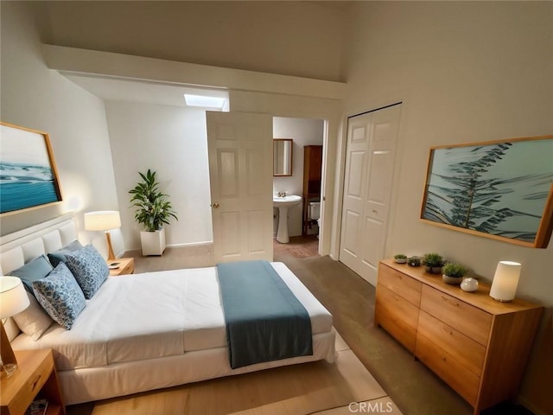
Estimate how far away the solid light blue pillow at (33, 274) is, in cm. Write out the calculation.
Edges: (46, 256), (24, 284)
True size ≈ 23.5 cm
Apparent size = √((46 - 24)² + (284 - 256)²) = 36 px
Focal length ≈ 230 px
Distance from the camera = focal length · true size / apparent size = 230 · 23.5 / 36 = 150.1 cm
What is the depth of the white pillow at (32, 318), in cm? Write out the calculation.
Edges: (26, 290), (36, 340)
True size ≈ 30.2 cm
Apparent size = √((36 - 26)² + (340 - 290)²) = 51 px
Distance from the camera = focal length · true size / apparent size = 230 · 30.2 / 51 = 136.2 cm
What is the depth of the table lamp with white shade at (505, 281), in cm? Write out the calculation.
Edges: (510, 261), (500, 301)
True size ≈ 24.6 cm
Apparent size = √((510 - 500)² + (301 - 261)²) = 41 px
Distance from the camera = focal length · true size / apparent size = 230 · 24.6 / 41 = 138.0 cm
